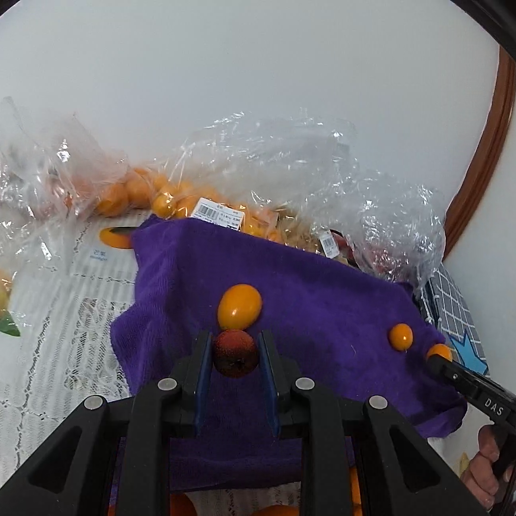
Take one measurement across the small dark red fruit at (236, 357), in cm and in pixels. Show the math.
Real size: about 2.4 cm
Edges: (236, 329), (236, 378)
Size in pixels = 378 - 329 = 49 px
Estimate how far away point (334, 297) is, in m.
0.28
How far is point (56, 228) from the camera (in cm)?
17.9
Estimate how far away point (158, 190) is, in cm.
27.2
